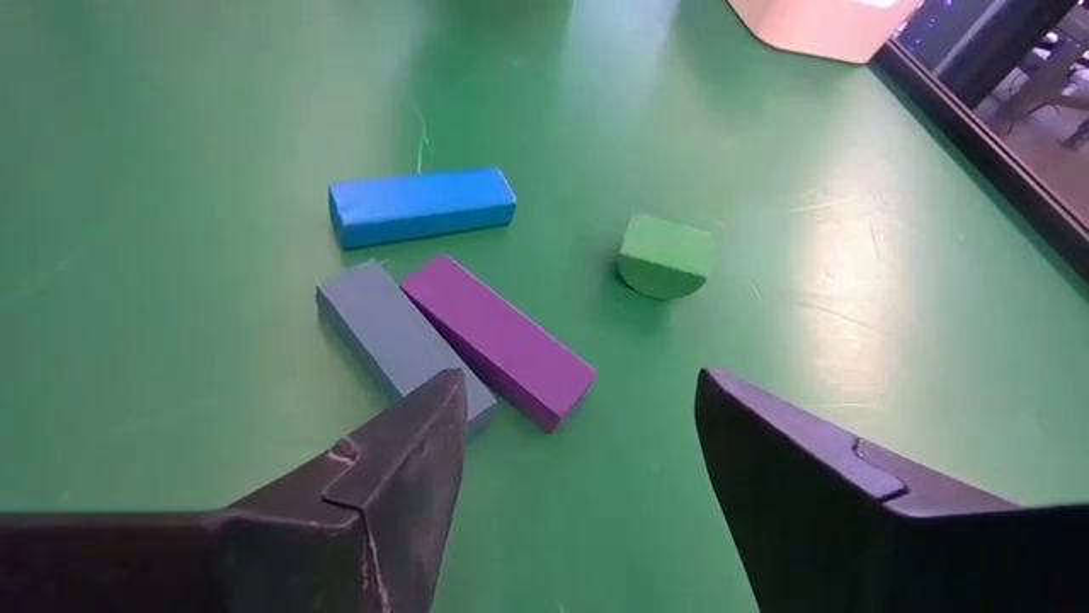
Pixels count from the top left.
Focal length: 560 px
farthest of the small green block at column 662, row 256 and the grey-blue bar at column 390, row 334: small green block
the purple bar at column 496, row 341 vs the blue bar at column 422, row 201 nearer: purple bar
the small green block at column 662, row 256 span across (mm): 39
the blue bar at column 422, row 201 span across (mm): 28
